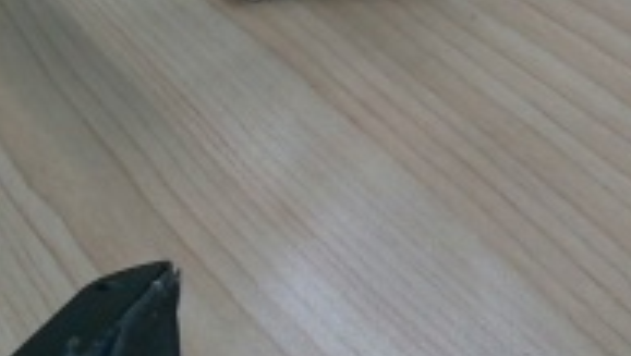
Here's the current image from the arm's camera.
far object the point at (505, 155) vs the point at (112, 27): point at (112, 27)
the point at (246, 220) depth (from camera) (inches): 6.1
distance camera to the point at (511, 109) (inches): 6.7
